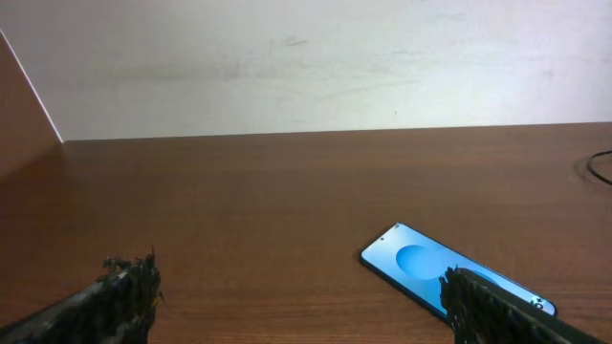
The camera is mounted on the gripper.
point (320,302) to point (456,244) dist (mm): 168
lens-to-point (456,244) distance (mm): 342
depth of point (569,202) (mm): 394
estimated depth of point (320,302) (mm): 287
